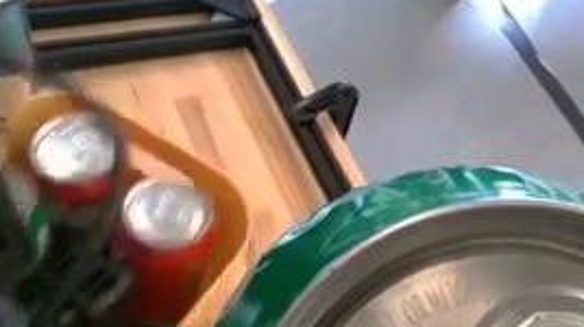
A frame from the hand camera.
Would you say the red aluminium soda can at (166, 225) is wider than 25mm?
yes
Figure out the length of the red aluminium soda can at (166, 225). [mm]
94mm
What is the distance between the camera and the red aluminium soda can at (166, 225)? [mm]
448mm
